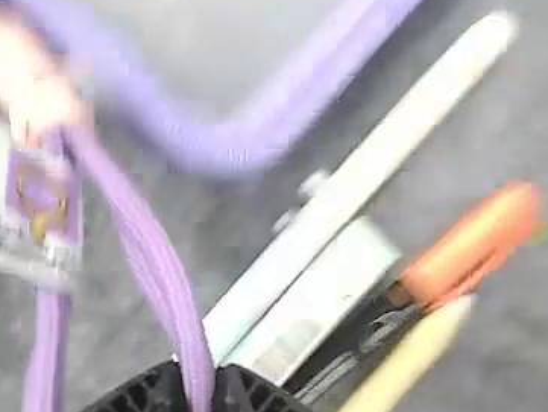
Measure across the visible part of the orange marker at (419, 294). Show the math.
Real size ≈ 1.4 cm
Edges: (401, 273), (434, 310)
Size in pixels = √((434 - 401)² + (310 - 273)²) = 50 px
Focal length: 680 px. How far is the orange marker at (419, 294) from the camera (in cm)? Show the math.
Distance from the camera = focal length × real size / size in pixels = 680 × 1.4 / 50 = 19.0 cm
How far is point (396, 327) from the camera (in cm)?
19.8
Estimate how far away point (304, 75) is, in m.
0.200
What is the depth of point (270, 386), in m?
0.122
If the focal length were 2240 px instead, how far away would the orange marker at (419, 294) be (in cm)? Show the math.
Distance from the camera = focal length × real size / size in pixels = 2240 × 1.4 / 50 = 62.7 cm
